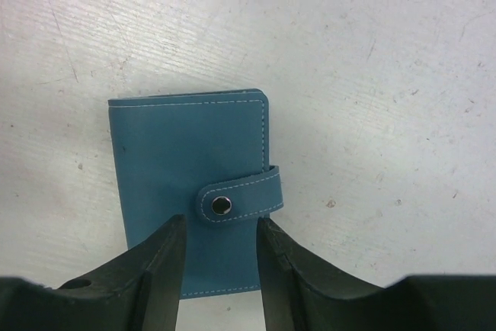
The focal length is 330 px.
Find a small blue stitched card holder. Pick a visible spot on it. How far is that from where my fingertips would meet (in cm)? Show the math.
Where the fingertips would meet: pixel (220, 223), depth: about 14.9 cm
Small blue stitched card holder: pixel (194, 169), depth: about 16.0 cm
Ahead = object depth - fingertip depth = 16.0 - 14.9 = 1.1 cm
Right of the fingertips: about -1.2 cm
Down from the fingertips: about -2.4 cm
Total distance = sqrt(ahead^2 + right^2 + down^2) = sqrt(1.1^2 + (-1.2)^2 + (-2.4)^2) = 2.9 cm
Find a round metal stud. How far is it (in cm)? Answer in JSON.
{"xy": [221, 204], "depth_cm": 16.0}
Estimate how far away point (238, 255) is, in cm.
17.5
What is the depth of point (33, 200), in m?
0.17
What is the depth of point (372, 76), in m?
0.18
